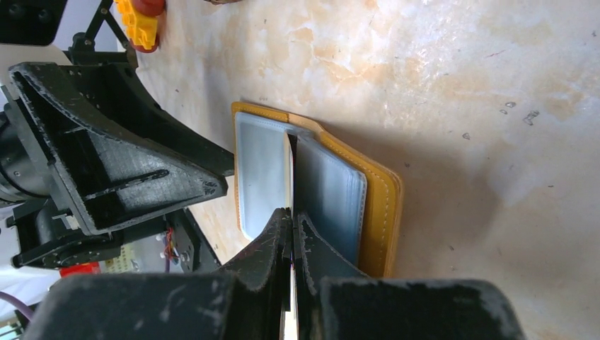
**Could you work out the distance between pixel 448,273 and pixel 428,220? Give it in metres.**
~0.022 metres

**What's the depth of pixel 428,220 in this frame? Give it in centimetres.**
~12.2 centimetres

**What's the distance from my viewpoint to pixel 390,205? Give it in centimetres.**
~11.3 centimetres

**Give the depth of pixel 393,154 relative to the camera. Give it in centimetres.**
~12.8 centimetres

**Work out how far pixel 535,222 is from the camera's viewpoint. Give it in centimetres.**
~9.3 centimetres

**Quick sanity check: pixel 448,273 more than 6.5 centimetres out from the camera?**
Yes

